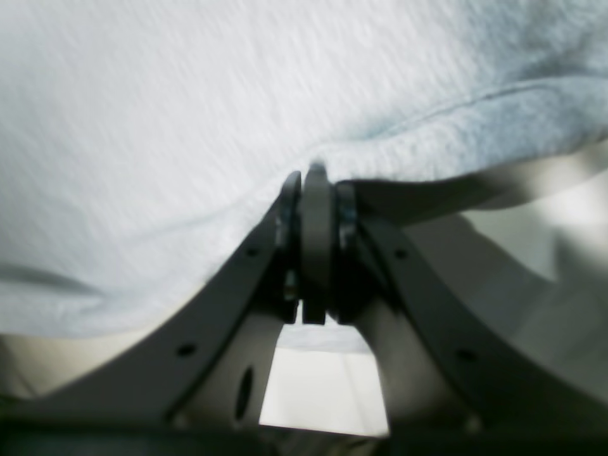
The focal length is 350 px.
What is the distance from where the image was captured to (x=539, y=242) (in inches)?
5.97

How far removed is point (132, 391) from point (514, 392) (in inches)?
2.14

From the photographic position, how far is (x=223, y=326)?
63mm

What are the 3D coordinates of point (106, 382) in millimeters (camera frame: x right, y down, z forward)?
(-29, 22, 52)

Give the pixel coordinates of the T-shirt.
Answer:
(140, 126)

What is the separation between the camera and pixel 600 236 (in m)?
0.142

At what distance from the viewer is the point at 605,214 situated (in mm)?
140

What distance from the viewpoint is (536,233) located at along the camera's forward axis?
0.151 meters

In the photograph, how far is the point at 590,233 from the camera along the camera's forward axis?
143 millimetres

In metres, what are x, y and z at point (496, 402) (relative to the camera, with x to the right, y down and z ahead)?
(0.027, 0.024, 0.046)

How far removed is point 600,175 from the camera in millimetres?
138

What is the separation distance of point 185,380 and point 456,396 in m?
0.039

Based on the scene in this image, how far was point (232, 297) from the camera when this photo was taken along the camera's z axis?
0.070m
